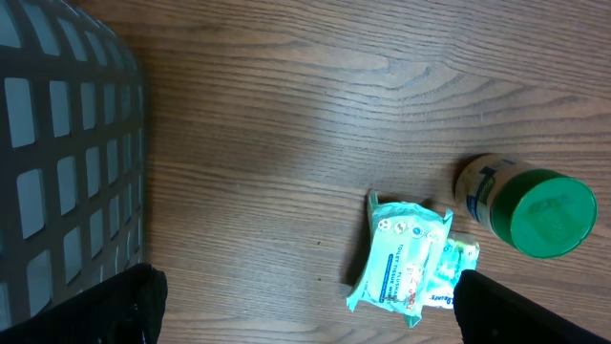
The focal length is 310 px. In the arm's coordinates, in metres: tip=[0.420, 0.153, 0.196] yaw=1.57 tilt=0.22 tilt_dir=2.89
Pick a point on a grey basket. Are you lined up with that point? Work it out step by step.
Grey basket: pixel (73, 82)
Spot straight below the gripper: (293, 158)
Error right in the picture ≈ -0.102 m
Error up in the picture ≈ 0.061 m
Picture right, in the arm's axes = (cos(yaw), sin(yaw)) = (cos(1.57), sin(1.57)) = (0.001, 1.000)
Picture up, in the arm's axes = (-sin(yaw), cos(yaw)) = (-1.000, 0.001)
Move = error right * picture right + error up * picture up = -0.102 * (0.001, 1.000) + 0.061 * (-1.000, 0.001) = (-0.061, -0.102) m
Goal = tip + move = (0.420, 0.153) + (-0.061, -0.102) = (0.359, 0.051) m
Distance to move = sqrt((-0.061)^2 + (-0.102)^2) = 0.119 m
Lined up (within 0.02 m)? 0.119 >= 0.02, so no
